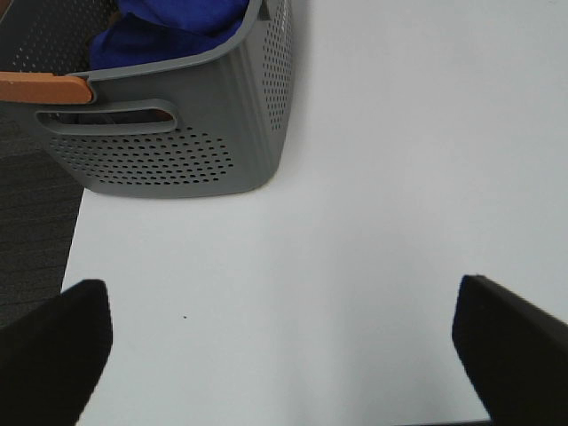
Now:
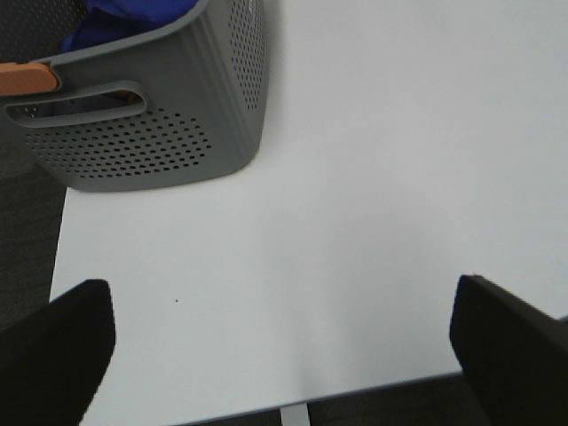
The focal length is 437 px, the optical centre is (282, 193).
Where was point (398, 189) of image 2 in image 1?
[415, 224]
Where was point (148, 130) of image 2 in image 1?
[174, 145]
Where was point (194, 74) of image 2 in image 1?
[227, 98]
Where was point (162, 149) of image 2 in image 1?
[185, 164]
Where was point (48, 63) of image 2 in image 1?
[85, 77]
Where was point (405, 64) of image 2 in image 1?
[430, 95]
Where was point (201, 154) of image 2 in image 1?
[223, 172]
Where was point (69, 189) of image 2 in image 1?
[86, 190]
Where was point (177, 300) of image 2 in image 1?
[184, 316]
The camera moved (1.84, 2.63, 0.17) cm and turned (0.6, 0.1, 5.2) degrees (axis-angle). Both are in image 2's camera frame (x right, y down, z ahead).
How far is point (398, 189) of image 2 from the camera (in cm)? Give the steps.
In image 1: (415, 224)
Lens distortion: small
With the camera's turn undone = (415, 224) rotated by (-0.6, -0.1, -5.2) degrees = (417, 216)
Parallax in y = 216 - 189 = 27 px
Pixels from centre = 216 - 193 = 23 px
Depth = (focal length × move down - pixels from centre × move ahead) / parallax = (437 × 2.63 - 23 × 0.17) / 27 = (1149.31 - 3.91) / 27 = 1145.4 / 27 = 42.4 cm
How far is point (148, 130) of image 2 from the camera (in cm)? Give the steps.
In image 1: (174, 145)
Lens distortion: small
With the camera's turn undone = (174, 145) rotated by (-0.6, -0.1, -5.2) degrees = (170, 160)
Parallax in y = 160 - 130 = 30 px
Pixels from centre = 160 - 193 = -33 px
Depth = (focal length × move down - pixels from centre × move ahead) / parallax = (437 × 2.63 - (-33) × 0.17) / 30 = (1149.31 - (-5.61)) / 30 = 1154.92 / 30 = 38.5 cm
